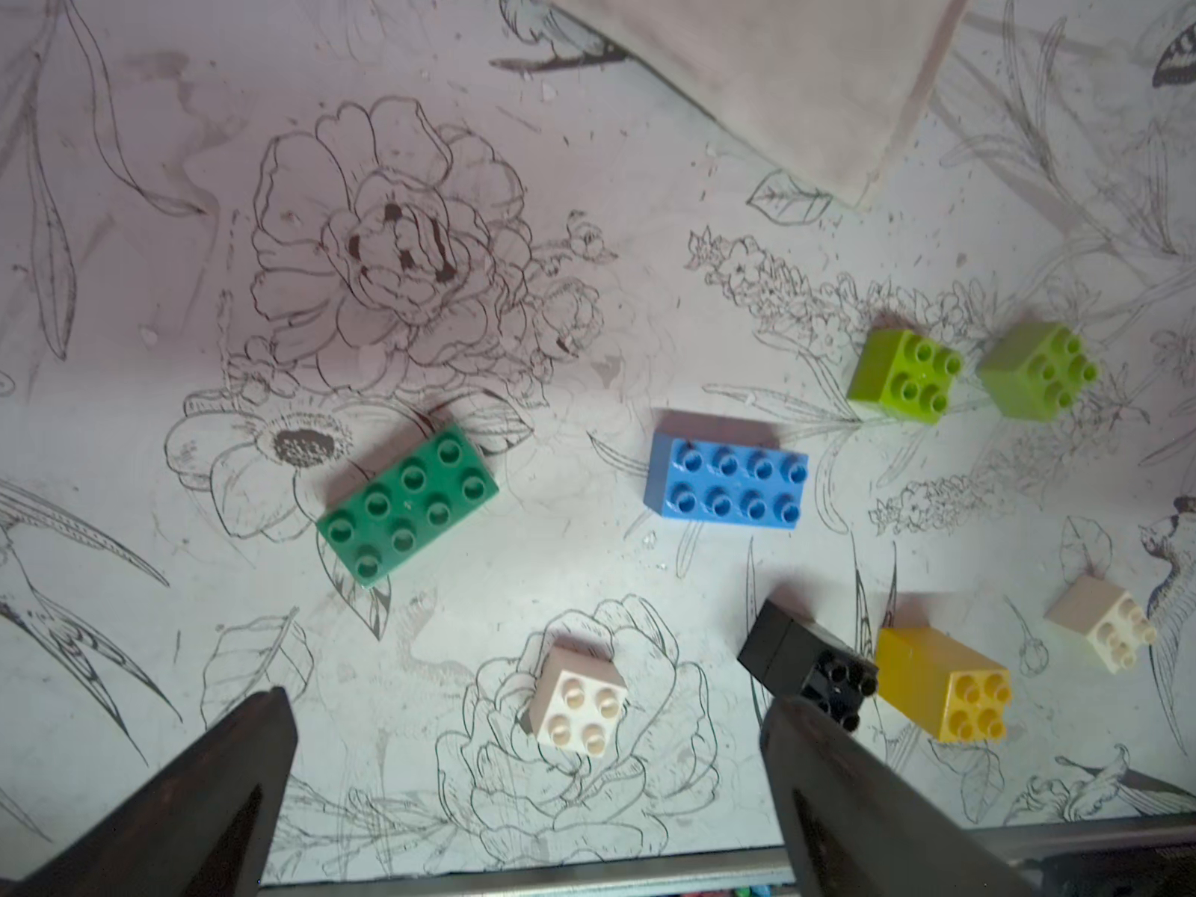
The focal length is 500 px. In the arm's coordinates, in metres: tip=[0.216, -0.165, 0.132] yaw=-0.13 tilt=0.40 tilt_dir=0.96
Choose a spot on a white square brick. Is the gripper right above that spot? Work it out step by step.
White square brick: pixel (577, 705)
Where the gripper would land: (477, 533)
Error right in the picture ≈ 0.039 m
Error up in the picture ≈ -0.065 m
Picture right, in the arm's axes = (cos(yaw), sin(yaw)) = (cos(-0.13), sin(-0.13)) = (0.992, -0.130)
Picture up, in the arm's axes = (-sin(yaw), cos(yaw)) = (0.130, 0.992)
Move = error right * picture right + error up * picture up = 0.039 * (0.992, -0.130) + (-0.065) * (0.130, 0.992) = (0.030, -0.070) m
New position = tip + move = (0.216, -0.165) + (0.030, -0.070) = (0.246, -0.235) m
Distance to move = sqrt(0.030^2 + (-0.070)^2) = 0.076 m
Lined up (within 0.02 m)? 0.076 >= 0.02, so no
